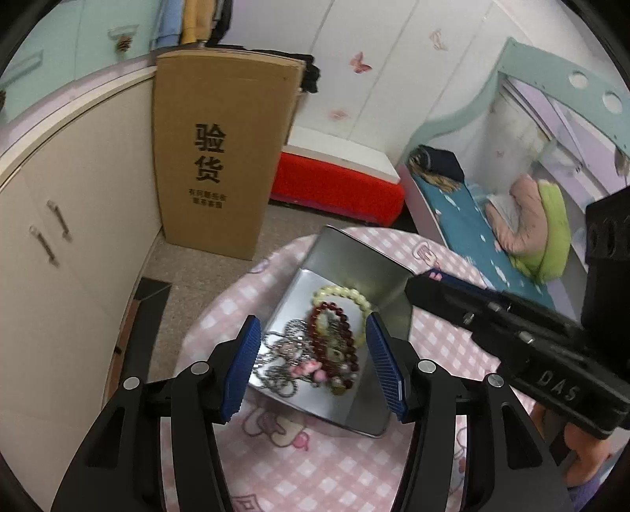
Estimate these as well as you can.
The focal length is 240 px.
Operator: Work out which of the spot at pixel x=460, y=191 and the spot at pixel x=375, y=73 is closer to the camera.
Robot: spot at pixel x=375, y=73
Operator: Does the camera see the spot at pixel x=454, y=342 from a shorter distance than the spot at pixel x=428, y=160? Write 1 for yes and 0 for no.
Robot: 1
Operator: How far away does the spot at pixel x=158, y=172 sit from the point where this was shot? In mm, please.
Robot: 721
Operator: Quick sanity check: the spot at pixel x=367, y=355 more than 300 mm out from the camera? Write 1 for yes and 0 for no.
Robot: 0
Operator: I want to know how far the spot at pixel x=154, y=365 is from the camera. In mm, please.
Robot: 698
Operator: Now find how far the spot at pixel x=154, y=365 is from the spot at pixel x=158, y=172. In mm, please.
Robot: 707
